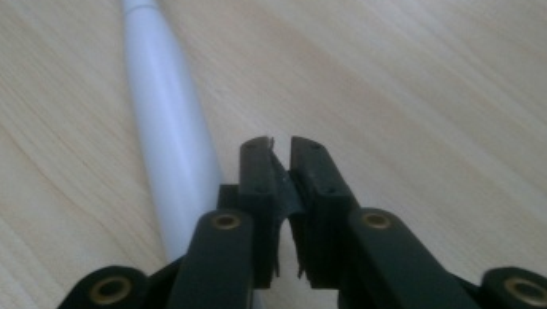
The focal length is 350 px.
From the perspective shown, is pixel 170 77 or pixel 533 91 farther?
pixel 533 91

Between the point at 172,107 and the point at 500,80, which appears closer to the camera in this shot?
the point at 172,107

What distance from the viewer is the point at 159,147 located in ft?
0.36

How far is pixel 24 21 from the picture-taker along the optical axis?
140 millimetres

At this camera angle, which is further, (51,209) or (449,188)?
(449,188)

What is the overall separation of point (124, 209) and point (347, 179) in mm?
86

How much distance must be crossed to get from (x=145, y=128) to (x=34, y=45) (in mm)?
68

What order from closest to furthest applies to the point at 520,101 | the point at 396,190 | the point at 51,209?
the point at 51,209 < the point at 396,190 < the point at 520,101

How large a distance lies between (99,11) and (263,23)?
0.242 ft

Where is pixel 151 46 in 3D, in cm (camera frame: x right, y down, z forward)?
(-4.8, -4.2, 13.0)

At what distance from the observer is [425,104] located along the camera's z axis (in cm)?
15.5

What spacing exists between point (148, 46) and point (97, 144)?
43 millimetres

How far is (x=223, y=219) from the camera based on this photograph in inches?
2.76

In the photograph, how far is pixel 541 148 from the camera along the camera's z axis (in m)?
0.16

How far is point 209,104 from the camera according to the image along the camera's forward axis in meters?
0.14

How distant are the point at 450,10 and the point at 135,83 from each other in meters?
0.15

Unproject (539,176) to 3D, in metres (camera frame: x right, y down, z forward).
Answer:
(0.110, 0.009, 0.152)

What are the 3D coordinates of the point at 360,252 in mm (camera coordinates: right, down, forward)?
(15, 18, 64)

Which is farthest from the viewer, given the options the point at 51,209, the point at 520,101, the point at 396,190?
the point at 520,101

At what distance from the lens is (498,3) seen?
17.7cm

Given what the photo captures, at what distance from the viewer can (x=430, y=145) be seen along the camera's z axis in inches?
5.87

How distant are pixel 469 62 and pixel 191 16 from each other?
13.0 cm

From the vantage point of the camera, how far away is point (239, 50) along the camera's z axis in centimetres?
15.0
